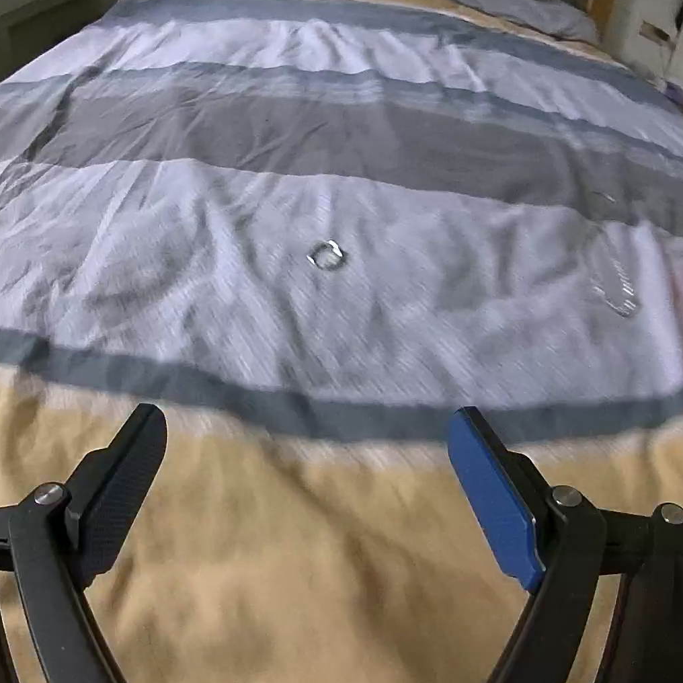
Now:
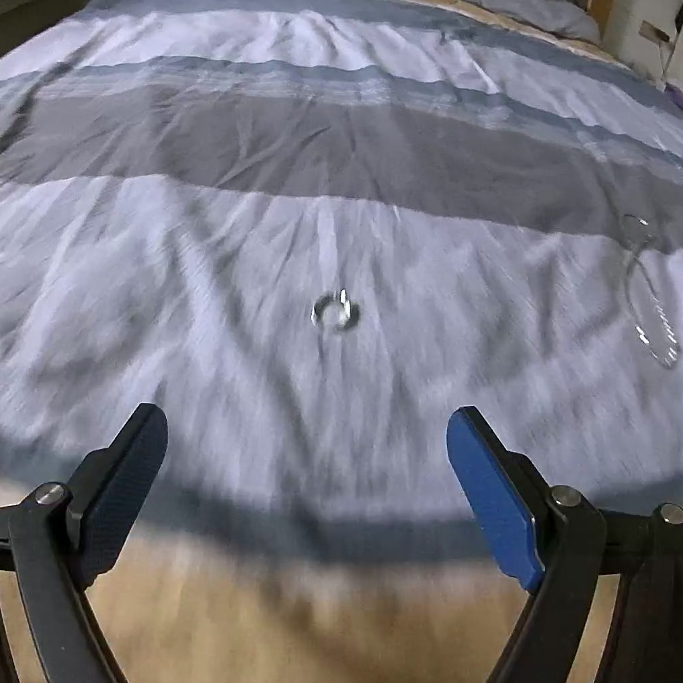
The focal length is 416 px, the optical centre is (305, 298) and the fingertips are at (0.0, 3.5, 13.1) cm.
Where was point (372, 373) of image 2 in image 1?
[355, 299]
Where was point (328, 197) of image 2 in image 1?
[325, 175]
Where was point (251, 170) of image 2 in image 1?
[263, 155]
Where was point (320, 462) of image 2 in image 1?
[312, 360]
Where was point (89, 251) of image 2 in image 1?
[133, 215]
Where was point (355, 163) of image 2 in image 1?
[350, 149]
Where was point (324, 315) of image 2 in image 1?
[319, 258]
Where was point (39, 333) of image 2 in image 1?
[94, 272]
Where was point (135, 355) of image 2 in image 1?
[170, 288]
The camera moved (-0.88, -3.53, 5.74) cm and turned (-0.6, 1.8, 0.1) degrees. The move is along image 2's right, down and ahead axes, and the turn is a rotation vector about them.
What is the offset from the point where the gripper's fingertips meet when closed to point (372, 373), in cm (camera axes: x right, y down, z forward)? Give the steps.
Match in image 1: (355, 299)
Lens distortion: small
Without the rotation = (355, 299) rotated by (0.6, -1.8, -0.1) degrees = (342, 295)
Parallax in y = 295 − 373 = -78 px
Pixels from centre = 295 − 298 = -3 px
Depth = (focal length × move down − pixels from centre × move ahead) / parallax = (416 × (-3.53) − (-3) × 5.74) / (-78) = (-1468.48 − (-17.22)) / (-78) = -1451.26 / (-78) = 18.6 cm
Right of the camera = (x − centre x) × depth / focal length = (372 − 305) × 18.6 / 416 = 3.0 cm
Down from the camera = (y − centre y) × depth / focal length = (373 − 298) × 18.6 / 416 = 3.4 cm
From the fingertips = (right, down, depth) − fingertips = (3.0, 3.4, 18.6) − (0.0, 3.5, 13.1) = (3.0, -0.1, 5.5) cm
Is that point where the fingertips would close? no
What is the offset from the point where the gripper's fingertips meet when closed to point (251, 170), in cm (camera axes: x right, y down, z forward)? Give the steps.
Match in image 1: (263, 155)
Lens distortion: too large to triangulate
Estimated depth ≈ 27.4 cm
Right of the camera ≈ -3.7 cm
Down from the camera ≈ -8.8 cm
From the fingertips = (right, down, depth) − fingertips = (-3.7, -8.8, 27.4) − (0.0, 3.5, 13.1) = (-3.7, -12.3, 14.3) cm
Is that point where the fingertips would close? no
